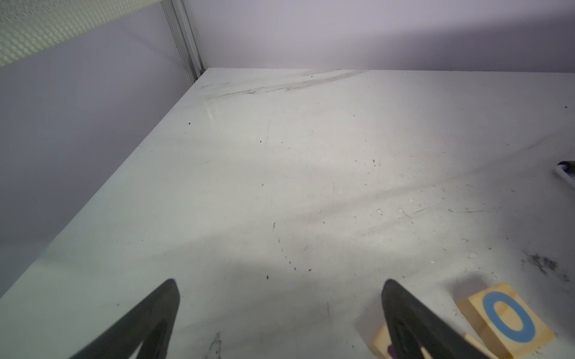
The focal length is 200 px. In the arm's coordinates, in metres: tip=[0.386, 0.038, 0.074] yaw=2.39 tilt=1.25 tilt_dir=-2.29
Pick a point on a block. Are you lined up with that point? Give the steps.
Block: at (512, 331)
Going straight down, the gripper lands at: (289, 321)
Offset right in the picture ≈ 0.128 m
Offset up in the picture ≈ -0.009 m
Picture right, in the arm's axes = (cos(yaw), sin(yaw)) = (cos(2.39), sin(2.39)) = (-0.731, 0.683)
Picture up, in the arm's axes = (-sin(yaw), cos(yaw)) = (-0.683, -0.731)
Move = offset right × picture right + offset up × picture up = 0.128 × (-0.731, 0.683) + (-0.009) × (-0.683, -0.731) = (-0.087, 0.094) m
Goal = tip + move = (0.386, 0.038) + (-0.087, 0.094) = (0.299, 0.132) m
Distance to move = √((-0.087)² + 0.094²) = 0.128 m
Lined up (within 0.02 m)? 0.128 ≥ 0.02, so no
